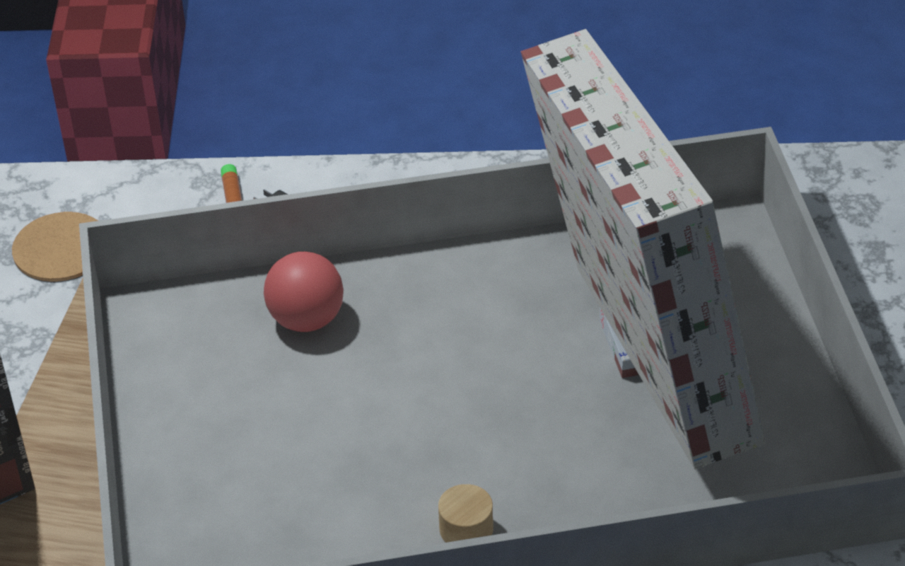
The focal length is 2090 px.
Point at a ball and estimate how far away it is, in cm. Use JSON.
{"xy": [303, 291], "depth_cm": 171.0}
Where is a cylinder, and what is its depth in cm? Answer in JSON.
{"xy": [465, 513], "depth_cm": 157.6}
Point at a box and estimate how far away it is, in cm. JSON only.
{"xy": [646, 247], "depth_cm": 142.7}
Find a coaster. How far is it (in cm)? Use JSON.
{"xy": [51, 247], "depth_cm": 183.7}
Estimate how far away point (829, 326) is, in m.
1.705
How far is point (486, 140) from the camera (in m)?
3.159
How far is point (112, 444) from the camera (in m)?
1.672
